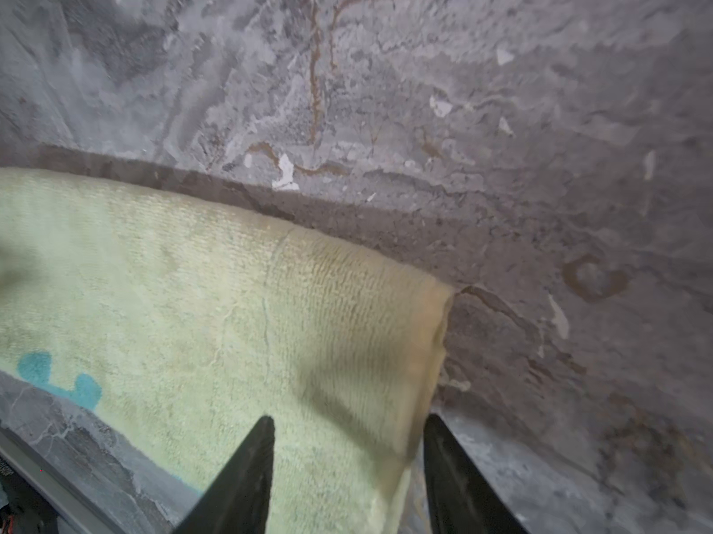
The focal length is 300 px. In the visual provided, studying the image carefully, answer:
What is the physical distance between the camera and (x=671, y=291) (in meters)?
0.078

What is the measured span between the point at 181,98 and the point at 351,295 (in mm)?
116

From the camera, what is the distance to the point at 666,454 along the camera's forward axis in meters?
0.085

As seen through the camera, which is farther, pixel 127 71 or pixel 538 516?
pixel 127 71

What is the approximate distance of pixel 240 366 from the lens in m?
0.116

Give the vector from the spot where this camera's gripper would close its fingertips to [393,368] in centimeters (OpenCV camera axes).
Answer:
(1.4, -2.2, -1.0)

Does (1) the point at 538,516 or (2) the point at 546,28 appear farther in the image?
(1) the point at 538,516

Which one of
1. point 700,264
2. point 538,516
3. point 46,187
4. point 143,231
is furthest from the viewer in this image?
point 46,187

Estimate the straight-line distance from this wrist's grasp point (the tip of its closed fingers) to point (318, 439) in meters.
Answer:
0.016

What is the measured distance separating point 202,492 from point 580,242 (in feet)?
0.571

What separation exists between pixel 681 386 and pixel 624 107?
69 mm

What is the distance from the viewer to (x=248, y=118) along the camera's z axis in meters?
0.118

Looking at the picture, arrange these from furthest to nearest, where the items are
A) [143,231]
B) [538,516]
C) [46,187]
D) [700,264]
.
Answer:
[46,187], [143,231], [538,516], [700,264]

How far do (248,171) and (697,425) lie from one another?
0.160 metres

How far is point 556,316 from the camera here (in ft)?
0.293

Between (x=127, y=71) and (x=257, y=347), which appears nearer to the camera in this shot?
(x=257, y=347)

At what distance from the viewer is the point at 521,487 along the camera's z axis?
0.337 ft

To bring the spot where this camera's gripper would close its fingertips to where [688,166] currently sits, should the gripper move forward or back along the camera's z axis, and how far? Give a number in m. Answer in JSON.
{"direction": "back", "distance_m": 0.022}

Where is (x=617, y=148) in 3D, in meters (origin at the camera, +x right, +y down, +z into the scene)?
(0.067, -0.028, 0.077)

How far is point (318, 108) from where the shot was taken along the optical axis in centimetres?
10.6

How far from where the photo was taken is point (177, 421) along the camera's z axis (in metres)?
0.139

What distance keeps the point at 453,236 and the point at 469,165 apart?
21mm

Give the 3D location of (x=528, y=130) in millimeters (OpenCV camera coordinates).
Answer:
(48, -36, 84)

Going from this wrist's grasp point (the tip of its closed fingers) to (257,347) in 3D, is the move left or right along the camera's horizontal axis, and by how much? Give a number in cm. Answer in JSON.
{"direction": "left", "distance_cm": 3.3}

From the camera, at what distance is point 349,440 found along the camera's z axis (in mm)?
99

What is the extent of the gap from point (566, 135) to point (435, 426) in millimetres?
83

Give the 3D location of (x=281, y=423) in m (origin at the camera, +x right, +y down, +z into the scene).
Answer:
(-0.028, 0.055, 0.112)
